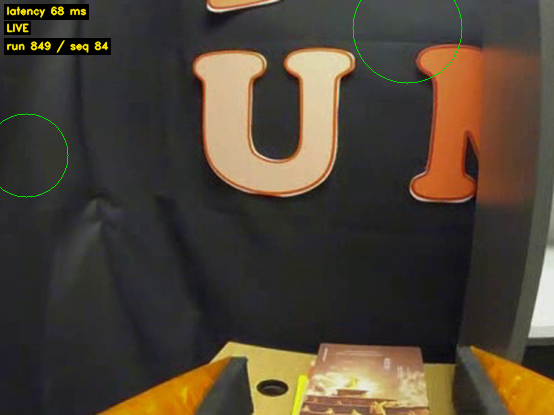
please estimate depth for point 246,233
0.883 meters
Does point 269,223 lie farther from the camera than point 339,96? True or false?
True
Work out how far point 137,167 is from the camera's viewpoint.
0.896 meters
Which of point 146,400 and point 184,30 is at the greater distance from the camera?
Point 184,30
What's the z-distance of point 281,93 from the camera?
0.768 meters
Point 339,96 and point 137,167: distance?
0.455 meters
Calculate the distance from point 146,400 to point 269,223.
0.738 meters
